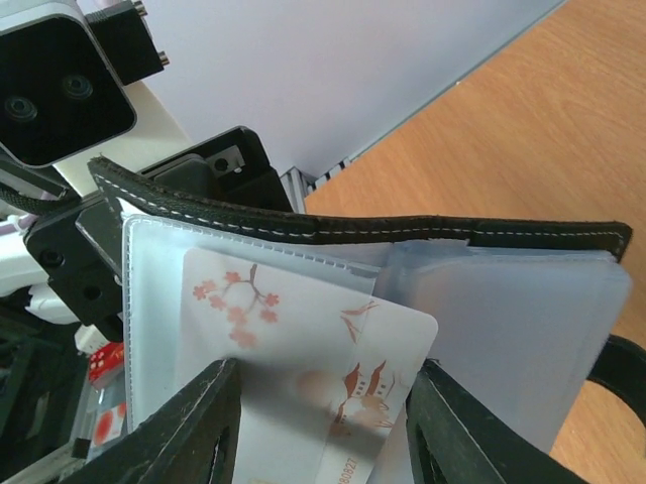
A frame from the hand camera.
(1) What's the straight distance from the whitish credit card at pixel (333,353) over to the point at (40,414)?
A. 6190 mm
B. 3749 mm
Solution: B
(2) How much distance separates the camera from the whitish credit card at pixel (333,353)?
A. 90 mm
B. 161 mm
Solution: A
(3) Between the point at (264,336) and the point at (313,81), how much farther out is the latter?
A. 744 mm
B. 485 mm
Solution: B
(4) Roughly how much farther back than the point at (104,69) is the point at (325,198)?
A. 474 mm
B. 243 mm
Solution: A
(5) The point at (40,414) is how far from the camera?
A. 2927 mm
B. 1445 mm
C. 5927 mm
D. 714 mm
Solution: A
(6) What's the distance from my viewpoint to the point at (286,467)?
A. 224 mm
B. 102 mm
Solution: B
